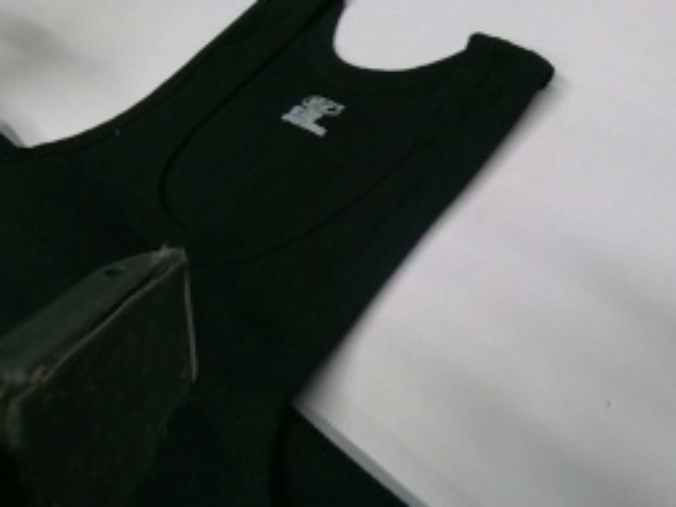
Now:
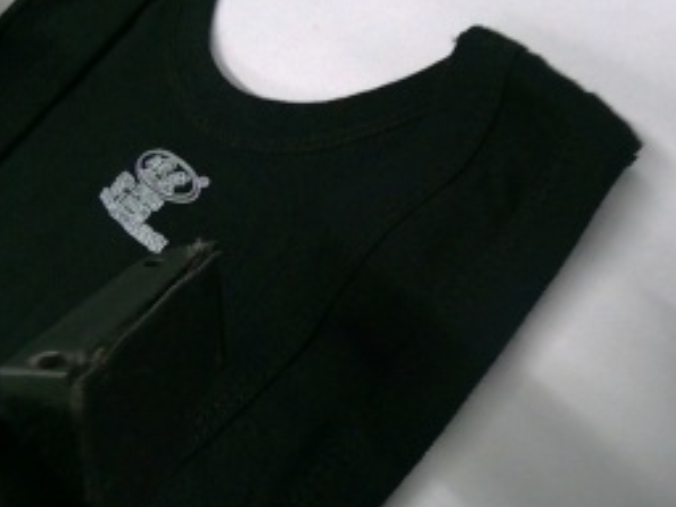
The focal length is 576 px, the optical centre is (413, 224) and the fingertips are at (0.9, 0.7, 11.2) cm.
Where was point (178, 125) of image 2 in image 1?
[323, 85]
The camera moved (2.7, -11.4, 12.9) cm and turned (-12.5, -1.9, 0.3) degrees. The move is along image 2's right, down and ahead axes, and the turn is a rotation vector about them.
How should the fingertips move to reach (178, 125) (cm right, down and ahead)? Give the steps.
Same point in image 1: (323, 85)
Lens distortion: small
With the camera's turn undone = (323, 85) rotated by (12.5, 1.9, -0.3) degrees = (335, -56)
Disparity in y = -56 − 125 = -181 px
Pixels from centre = -56 − 224 = -280 px
Depth = (focal length × move down − pixels from centre × move ahead) ÷ disparity = (576 × (-11.4) − (-280) × 12.9) ÷ (-181) = (-6566.4 − (-3612)) ÷ (-181) = -2954.4 ÷ (-181) = 16.3 cm
Right of the camera = (x − centre x) × depth ÷ focal length = (178 − 413) × 16.3 ÷ 576 = -6.7 cm
Down from the camera = (y − centre y) × depth ÷ focal length = (125 − 224) × 16.3 ÷ 576 = -2.8 cm
From the fingertips = (right, down, depth) − fingertips = (-6.7, -2.8, 16.3) − (0.9, 0.7, 11.2) = (-7.6, -3.5, 5.1) cm
Would the fingertips close on that exact spot? no
